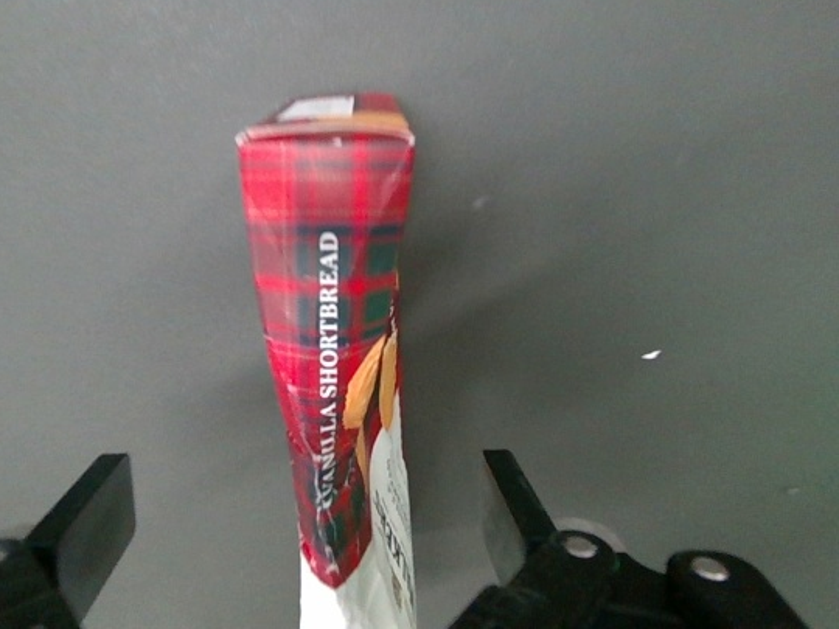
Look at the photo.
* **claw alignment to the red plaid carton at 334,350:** right: 0.009 m / up: 0.030 m
